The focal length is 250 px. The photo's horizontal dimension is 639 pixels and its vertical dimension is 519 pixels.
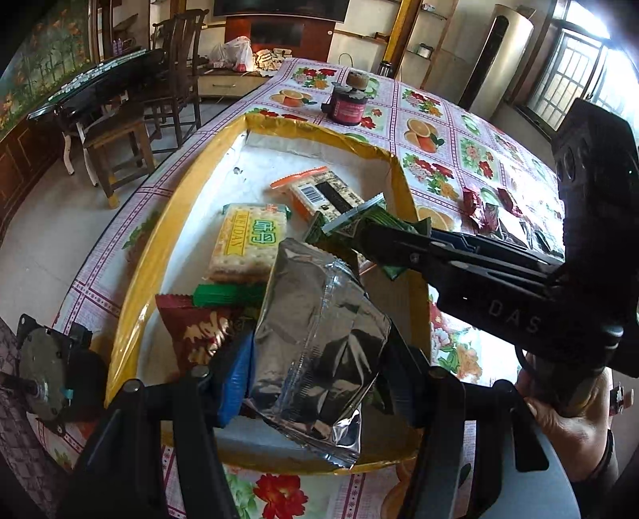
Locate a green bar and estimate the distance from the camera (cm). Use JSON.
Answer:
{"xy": [223, 294], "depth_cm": 12.5}

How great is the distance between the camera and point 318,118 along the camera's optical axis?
0.341 m

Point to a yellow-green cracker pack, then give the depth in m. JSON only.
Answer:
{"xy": [247, 240], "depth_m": 0.154}

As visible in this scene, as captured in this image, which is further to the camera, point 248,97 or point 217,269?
point 248,97

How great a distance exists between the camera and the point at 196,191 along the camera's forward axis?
17.5cm

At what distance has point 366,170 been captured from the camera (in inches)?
10.56

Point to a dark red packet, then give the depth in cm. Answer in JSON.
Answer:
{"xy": [191, 331], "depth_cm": 10.9}

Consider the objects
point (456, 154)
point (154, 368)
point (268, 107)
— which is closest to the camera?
point (154, 368)

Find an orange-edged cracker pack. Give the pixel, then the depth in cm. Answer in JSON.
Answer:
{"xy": [324, 194], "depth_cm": 21.4}

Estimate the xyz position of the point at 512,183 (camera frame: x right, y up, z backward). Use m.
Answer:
(0.390, 0.162, -0.359)

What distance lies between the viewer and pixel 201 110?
1.628 metres

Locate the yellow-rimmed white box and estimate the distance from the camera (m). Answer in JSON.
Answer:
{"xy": [159, 240], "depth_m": 0.136}

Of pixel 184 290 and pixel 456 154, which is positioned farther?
pixel 456 154

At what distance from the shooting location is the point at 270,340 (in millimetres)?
100

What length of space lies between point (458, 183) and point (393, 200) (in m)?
0.170

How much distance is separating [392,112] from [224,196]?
0.360m

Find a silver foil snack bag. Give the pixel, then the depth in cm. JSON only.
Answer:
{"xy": [315, 339], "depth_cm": 9.9}

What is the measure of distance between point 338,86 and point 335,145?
0.154 metres

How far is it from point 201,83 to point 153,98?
97.8 centimetres

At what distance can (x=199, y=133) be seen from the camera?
0.880 ft

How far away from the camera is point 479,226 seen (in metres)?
0.270

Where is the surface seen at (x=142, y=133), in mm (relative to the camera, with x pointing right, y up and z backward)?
(-930, 696, -923)

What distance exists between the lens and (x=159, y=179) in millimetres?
212
